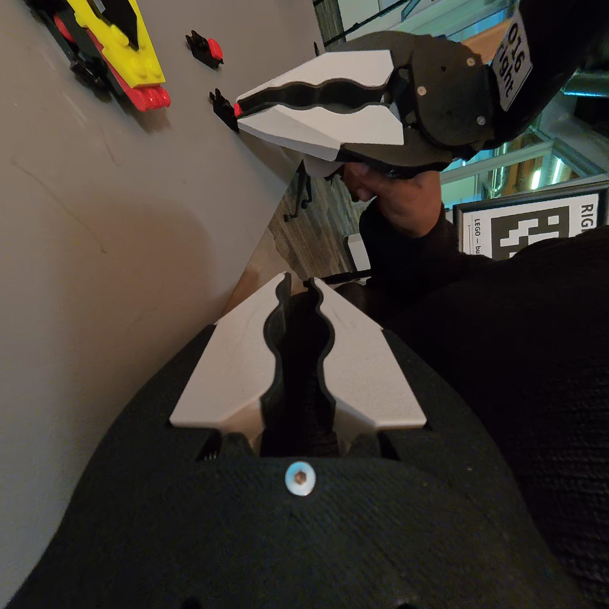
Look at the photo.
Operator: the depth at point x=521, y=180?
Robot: 3.968 m
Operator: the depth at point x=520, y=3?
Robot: 0.131 m
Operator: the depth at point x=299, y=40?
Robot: 0.318 m
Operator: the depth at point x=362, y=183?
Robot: 0.216 m
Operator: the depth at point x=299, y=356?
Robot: 0.201 m
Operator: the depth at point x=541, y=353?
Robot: 0.160 m
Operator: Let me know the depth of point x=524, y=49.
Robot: 0.133 m
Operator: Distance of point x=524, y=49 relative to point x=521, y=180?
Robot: 5.343 m
